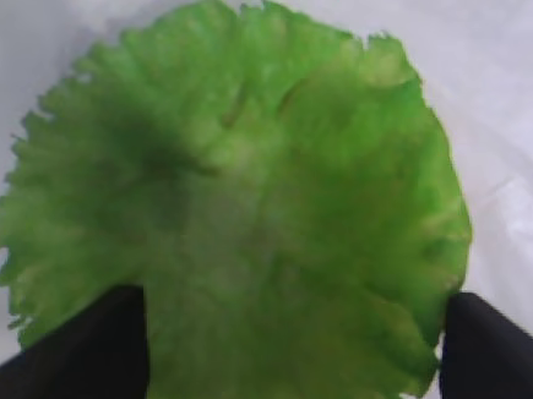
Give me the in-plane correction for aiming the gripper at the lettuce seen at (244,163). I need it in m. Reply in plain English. Adjust 0.013 metres to the left and 0.024 metres up.
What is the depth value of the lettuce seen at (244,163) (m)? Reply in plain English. Roughly 0.141 metres.
